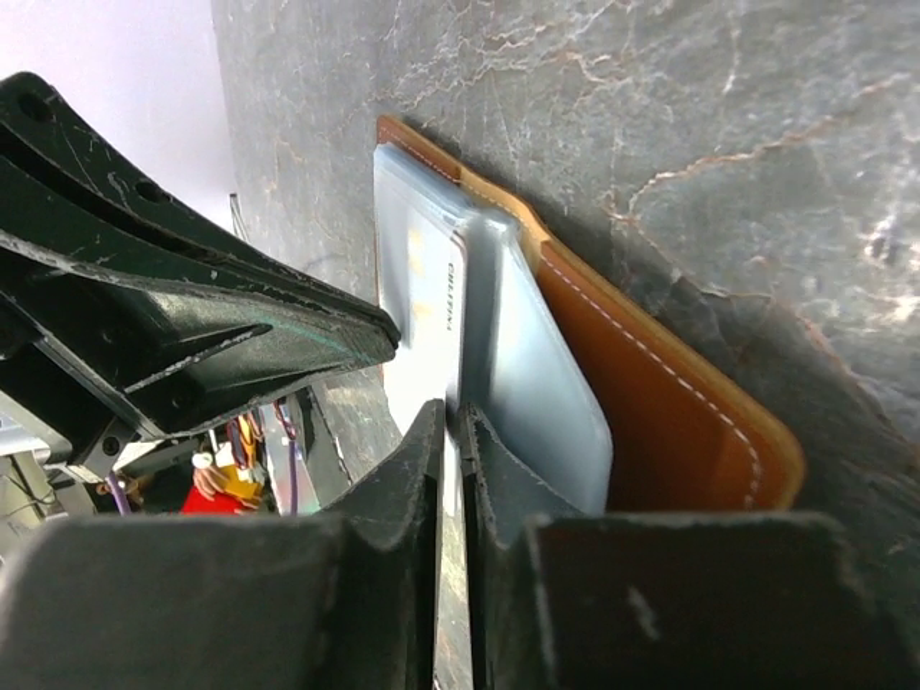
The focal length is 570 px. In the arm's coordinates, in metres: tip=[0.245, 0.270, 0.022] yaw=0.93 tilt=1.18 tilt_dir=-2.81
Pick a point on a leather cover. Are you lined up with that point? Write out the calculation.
Leather cover: pixel (660, 419)
Spot straight below the gripper: (493, 403)
Offset right in the picture ≈ 0.061 m
Offset up in the picture ≈ 0.023 m (measured parallel to the ground, though from here the point appears below the landing spot)
Picture right, in the arm's axes = (cos(yaw), sin(yaw)) = (cos(0.93), sin(0.93)) = (0.598, 0.802)
Picture up, in the arm's axes = (-sin(yaw), cos(yaw)) = (-0.802, 0.598)
Move = offset right × picture right + offset up × picture up = 0.061 × (0.598, 0.802) + 0.023 × (-0.802, 0.598) = (0.018, 0.063) m
Goal = tip + move = (0.245, 0.270) + (0.018, 0.063) = (0.263, 0.333) m
Distance to move = √(0.018² + 0.063²) = 0.066 m
Lined up (within 0.02 m)? 0.066 ≥ 0.02, so no
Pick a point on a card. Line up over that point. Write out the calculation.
Card: pixel (431, 286)
Spot straight below the gripper: (493, 403)
Offset right in the picture ≈ -0.004 m
Offset up in the picture ≈ 0.033 m
Picture right, in the arm's axes = (cos(yaw), sin(yaw)) = (cos(0.93), sin(0.93)) = (0.598, 0.802)
Picture up, in the arm's axes = (-sin(yaw), cos(yaw)) = (-0.802, 0.598)
Move = offset right × picture right + offset up × picture up = -0.004 × (0.598, 0.802) + 0.033 × (-0.802, 0.598) = (-0.029, 0.017) m
Goal = tip + move = (0.245, 0.270) + (-0.029, 0.017) = (0.216, 0.287) m
Distance to move = √((-0.029)² + 0.017²) = 0.034 m
Lined up already (within 0.02 m)? 0.034 ≥ 0.02, so no
